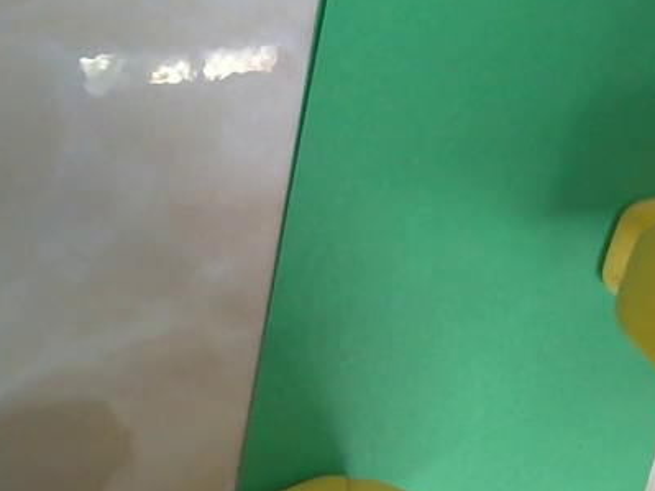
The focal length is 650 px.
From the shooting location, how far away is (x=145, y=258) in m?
0.07

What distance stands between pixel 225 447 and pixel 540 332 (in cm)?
5.4

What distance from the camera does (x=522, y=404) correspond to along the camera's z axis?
10.6 cm

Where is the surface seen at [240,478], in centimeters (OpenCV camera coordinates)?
(-1.1, 3.0, 8.2)

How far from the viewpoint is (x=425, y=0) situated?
77 millimetres

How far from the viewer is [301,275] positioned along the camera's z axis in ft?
0.26

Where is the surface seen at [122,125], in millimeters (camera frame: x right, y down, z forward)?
(-20, -12, 63)

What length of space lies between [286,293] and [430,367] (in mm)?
28

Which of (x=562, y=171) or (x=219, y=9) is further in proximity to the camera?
(x=562, y=171)

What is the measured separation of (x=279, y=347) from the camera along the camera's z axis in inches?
3.12

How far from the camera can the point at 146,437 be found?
0.241 feet

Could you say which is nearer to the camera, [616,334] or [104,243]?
[104,243]

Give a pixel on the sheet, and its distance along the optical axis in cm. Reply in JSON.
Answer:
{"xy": [485, 204], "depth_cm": 9.0}

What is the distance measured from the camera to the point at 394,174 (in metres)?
0.08

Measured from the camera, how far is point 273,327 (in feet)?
0.26

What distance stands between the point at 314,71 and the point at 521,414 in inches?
2.68
